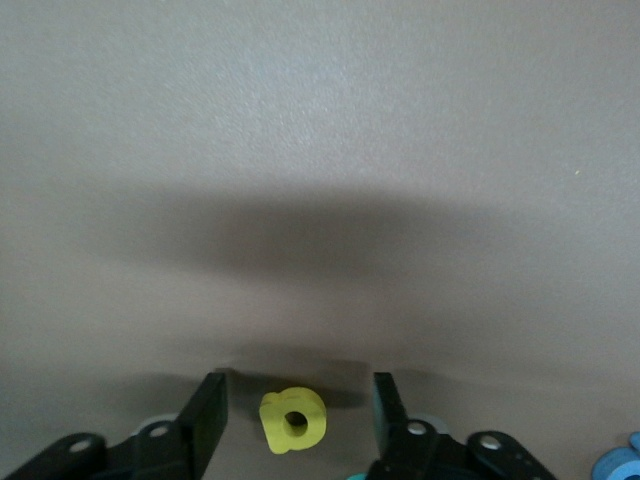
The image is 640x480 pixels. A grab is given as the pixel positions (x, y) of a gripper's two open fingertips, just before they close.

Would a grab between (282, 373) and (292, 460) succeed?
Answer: Yes

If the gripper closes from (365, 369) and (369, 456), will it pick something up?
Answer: No

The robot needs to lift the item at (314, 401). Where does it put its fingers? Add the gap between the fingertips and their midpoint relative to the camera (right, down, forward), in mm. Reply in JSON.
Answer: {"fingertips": [[238, 425], [351, 408]], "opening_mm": 47, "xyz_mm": [-12, 71, 159]}

